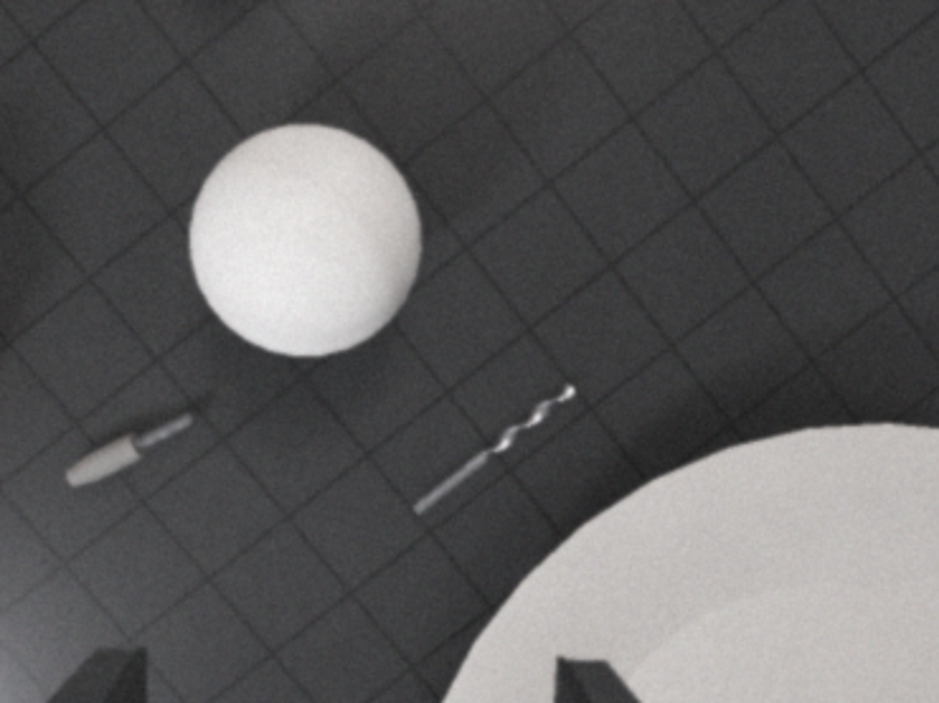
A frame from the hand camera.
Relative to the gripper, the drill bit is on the right.
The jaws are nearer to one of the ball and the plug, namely the ball.
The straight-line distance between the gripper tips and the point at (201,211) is 4 inches.
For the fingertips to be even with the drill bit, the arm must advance 4 inches.
